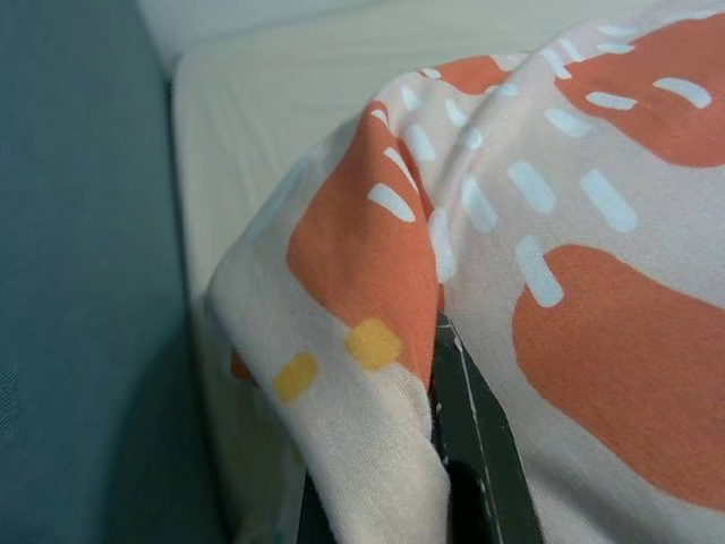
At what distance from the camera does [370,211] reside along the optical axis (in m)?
0.098

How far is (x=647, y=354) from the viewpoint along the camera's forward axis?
0.282ft

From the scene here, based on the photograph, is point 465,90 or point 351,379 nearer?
point 351,379

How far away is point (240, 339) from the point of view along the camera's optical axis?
8.8 cm

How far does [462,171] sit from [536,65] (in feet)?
0.192

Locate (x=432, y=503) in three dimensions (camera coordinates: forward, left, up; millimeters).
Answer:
(63, -9, -32)

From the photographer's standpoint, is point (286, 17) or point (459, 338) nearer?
point (459, 338)

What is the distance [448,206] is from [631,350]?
51 mm

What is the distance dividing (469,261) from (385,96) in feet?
0.214

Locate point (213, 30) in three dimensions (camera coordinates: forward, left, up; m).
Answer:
(0.841, 0.280, 0.439)

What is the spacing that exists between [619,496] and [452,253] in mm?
58

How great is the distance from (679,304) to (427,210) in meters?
0.057

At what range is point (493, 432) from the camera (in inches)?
2.84

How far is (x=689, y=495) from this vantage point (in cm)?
7.2

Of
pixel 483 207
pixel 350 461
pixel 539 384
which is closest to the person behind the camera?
pixel 350 461

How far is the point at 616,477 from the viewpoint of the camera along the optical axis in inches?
2.98

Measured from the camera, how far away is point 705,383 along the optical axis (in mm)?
81

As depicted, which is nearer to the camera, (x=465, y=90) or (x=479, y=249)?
(x=479, y=249)

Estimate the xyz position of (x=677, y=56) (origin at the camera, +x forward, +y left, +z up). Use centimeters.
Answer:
(14.2, -9.7, 6.6)

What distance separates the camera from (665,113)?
0.123 meters

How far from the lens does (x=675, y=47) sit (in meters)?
0.147

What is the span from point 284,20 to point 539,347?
929 millimetres

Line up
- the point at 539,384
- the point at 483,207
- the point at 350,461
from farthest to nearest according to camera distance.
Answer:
1. the point at 483,207
2. the point at 539,384
3. the point at 350,461
